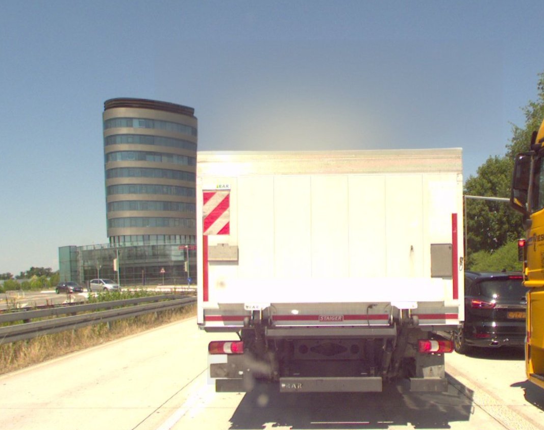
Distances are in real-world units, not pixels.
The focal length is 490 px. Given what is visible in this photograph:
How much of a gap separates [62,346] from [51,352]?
2.77 ft

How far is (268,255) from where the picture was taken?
4960 mm

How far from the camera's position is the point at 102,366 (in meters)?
8.65

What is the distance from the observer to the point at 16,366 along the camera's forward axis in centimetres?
873

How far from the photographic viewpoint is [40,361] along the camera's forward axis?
30.7 feet

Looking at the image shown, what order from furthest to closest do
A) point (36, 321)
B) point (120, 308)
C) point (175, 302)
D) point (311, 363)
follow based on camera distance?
point (175, 302) > point (120, 308) > point (36, 321) > point (311, 363)

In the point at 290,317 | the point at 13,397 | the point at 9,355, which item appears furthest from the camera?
the point at 9,355

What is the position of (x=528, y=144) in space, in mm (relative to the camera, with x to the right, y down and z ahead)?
(3095, -813, 5919)

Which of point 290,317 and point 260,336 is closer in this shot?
point 290,317

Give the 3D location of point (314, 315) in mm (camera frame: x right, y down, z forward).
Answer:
(409, 968, 4652)

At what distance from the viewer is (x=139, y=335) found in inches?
536

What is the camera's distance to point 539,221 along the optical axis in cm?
539

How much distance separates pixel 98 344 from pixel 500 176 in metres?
46.1

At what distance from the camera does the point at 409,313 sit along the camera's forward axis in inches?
181

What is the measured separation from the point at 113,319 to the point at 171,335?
1775mm

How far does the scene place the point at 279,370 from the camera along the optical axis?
16.7 feet

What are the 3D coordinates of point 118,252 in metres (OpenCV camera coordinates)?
(-15.15, 3.95, 50.12)

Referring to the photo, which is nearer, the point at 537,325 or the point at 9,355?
the point at 537,325

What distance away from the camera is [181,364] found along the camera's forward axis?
8631 mm

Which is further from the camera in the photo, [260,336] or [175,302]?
[175,302]

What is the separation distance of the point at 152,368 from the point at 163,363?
39cm

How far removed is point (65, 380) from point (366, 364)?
16.1 feet

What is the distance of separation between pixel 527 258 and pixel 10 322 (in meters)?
9.56
